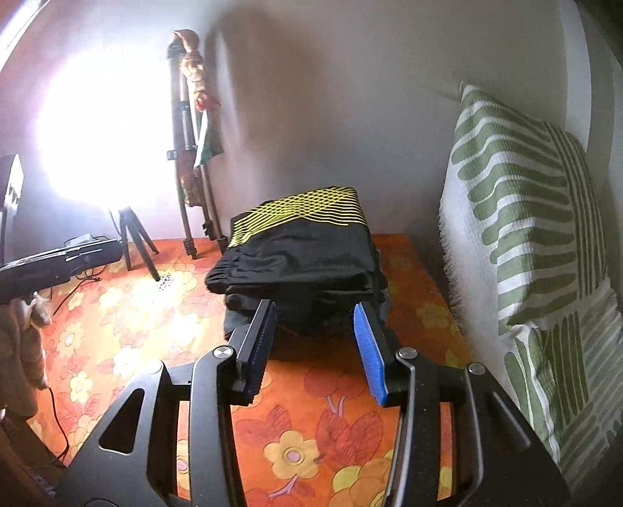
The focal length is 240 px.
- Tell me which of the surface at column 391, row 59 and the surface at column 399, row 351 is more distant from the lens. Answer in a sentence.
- Of the surface at column 391, row 59 and the surface at column 399, row 351, the more remote from the camera is the surface at column 391, row 59.
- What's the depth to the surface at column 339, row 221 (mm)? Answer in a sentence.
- In this image, the depth of the surface at column 339, row 221 is roughly 373 millimetres.
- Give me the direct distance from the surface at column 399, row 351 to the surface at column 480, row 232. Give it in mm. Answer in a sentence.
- The direct distance between the surface at column 399, row 351 and the surface at column 480, row 232 works out to 427 millimetres.
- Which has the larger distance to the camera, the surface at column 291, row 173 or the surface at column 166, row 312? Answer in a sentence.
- Of the surface at column 291, row 173 and the surface at column 166, row 312, the one sitting further away is the surface at column 291, row 173.
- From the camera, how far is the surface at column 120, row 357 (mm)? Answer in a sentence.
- From the lens, the surface at column 120, row 357 is about 283 millimetres away.
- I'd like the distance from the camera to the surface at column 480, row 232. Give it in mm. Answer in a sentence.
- From the look of it, the surface at column 480, row 232 is 379 millimetres from the camera.
